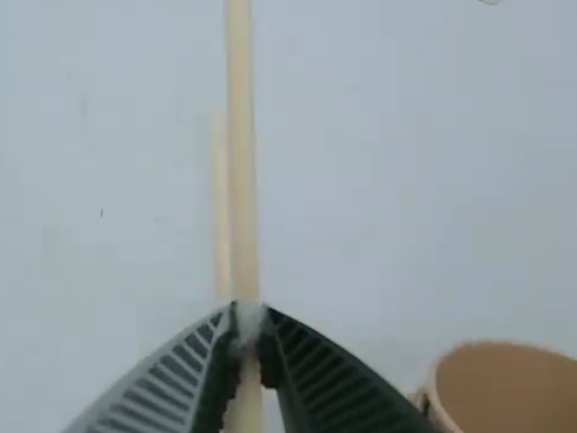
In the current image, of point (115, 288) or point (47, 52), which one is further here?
point (115, 288)

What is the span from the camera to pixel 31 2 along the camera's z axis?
0.809 feet

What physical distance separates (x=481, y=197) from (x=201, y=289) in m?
0.187

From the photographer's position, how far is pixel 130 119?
27.5cm

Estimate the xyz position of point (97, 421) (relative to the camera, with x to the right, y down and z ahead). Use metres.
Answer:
(-0.032, 0.034, 0.088)

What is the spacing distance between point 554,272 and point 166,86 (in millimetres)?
294

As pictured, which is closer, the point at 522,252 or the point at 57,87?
the point at 57,87

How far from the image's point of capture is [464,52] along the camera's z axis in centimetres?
30.4

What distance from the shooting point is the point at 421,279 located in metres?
0.352

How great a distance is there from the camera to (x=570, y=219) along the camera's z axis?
367mm

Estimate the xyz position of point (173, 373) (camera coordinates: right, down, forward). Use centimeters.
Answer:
(-2.2, 3.0, 10.1)

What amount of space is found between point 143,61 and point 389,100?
5.39 inches

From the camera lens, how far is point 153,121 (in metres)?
0.278

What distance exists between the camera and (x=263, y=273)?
12.73 inches

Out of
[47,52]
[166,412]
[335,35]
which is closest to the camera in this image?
[166,412]

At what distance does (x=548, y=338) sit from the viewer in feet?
1.310

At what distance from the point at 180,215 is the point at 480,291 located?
21.3cm
